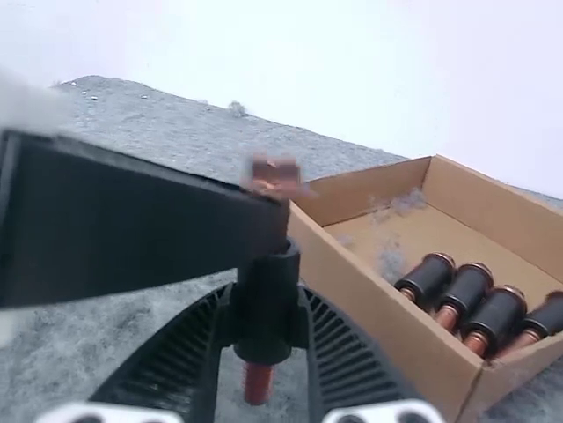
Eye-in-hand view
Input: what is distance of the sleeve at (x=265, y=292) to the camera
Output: approximately 11 cm
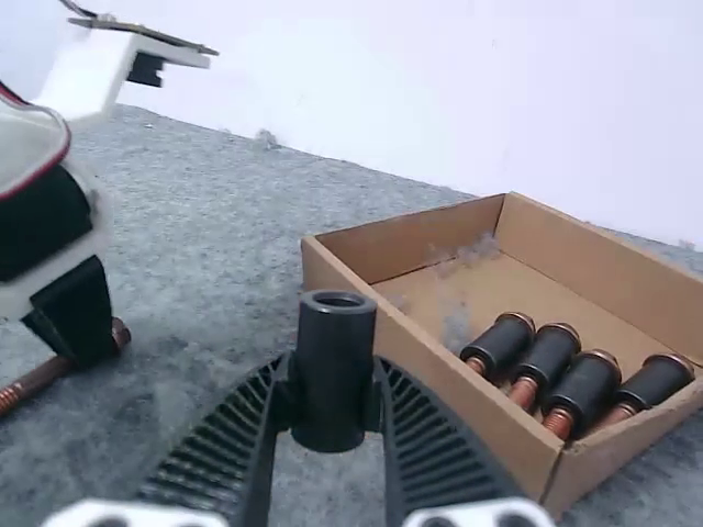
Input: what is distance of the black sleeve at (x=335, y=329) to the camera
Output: approximately 11 cm
